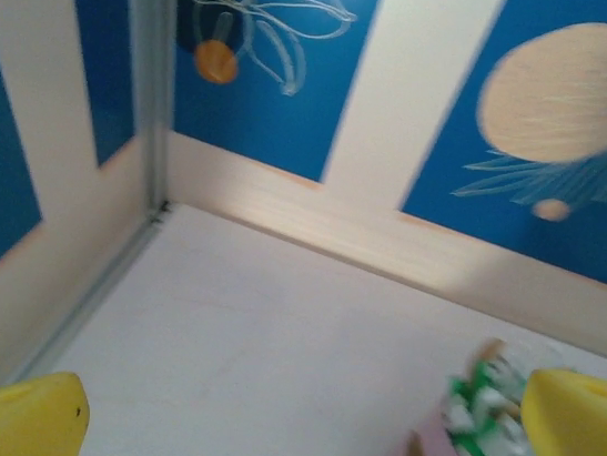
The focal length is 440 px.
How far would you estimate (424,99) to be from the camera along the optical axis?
555 millimetres

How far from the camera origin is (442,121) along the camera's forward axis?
567 mm

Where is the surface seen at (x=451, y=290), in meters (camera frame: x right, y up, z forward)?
(0.251, -0.106, 0.743)

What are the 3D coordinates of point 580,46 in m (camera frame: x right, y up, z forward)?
(0.301, 0.198, 0.475)

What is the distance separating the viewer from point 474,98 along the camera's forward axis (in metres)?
0.538

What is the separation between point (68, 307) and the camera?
59.9 centimetres

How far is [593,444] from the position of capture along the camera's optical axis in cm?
7.3

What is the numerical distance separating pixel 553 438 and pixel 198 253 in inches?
25.25

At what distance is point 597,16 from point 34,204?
0.636 metres

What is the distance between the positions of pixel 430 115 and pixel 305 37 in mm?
187

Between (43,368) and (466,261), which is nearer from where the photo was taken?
(43,368)

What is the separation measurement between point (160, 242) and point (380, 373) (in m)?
0.388

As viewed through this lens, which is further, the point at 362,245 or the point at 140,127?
the point at 362,245

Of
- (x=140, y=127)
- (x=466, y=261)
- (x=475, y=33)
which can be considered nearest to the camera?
(x=475, y=33)

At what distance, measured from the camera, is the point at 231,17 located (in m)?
0.552

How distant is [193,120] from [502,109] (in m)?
0.431

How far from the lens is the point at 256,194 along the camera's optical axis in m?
0.723

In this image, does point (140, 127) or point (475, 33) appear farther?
point (140, 127)

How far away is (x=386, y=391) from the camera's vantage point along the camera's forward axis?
0.591m

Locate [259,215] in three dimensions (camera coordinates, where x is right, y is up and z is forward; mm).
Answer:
(-76, 21, 749)

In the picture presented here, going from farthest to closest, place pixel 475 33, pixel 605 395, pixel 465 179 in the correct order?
pixel 465 179, pixel 475 33, pixel 605 395

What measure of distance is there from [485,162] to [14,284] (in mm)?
603

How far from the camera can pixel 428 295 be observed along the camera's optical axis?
735mm
